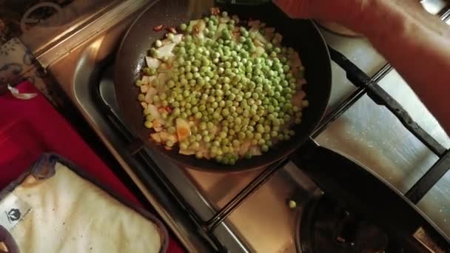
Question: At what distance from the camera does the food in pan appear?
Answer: 89.3 centimeters

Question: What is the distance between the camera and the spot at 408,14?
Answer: 78.8 centimeters

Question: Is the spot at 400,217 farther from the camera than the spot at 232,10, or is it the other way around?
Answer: the spot at 232,10

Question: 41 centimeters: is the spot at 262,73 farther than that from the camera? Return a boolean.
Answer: true

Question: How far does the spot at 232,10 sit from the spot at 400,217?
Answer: 34.2 centimeters

